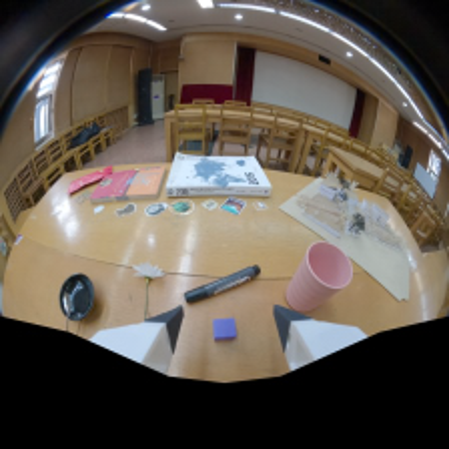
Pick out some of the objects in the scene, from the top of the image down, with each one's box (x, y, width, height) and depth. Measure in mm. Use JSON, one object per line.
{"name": "wooden chair", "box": [174, 104, 38, 52], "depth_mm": 1857}
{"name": "wooden chair", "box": [257, 112, 46, 60], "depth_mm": 2169}
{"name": "white box", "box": [166, 152, 107, 44], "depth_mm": 483}
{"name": "orange book", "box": [124, 166, 40, 34], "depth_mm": 469}
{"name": "red book", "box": [90, 170, 48, 32], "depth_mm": 447}
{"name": "sticker", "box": [220, 196, 27, 18], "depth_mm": 444}
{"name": "sticker", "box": [202, 198, 16, 12], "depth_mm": 436}
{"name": "sticker", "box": [170, 200, 24, 14], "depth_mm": 423}
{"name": "sticker", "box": [144, 202, 24, 14], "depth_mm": 411}
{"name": "sticker", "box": [116, 202, 20, 14], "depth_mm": 404}
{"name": "pink cup", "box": [287, 243, 66, 70], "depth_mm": 254}
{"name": "white flower", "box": [132, 263, 32, 16], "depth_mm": 269}
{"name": "black marker pen", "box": [184, 265, 77, 38], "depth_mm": 279}
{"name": "purple block", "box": [212, 319, 25, 22], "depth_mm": 206}

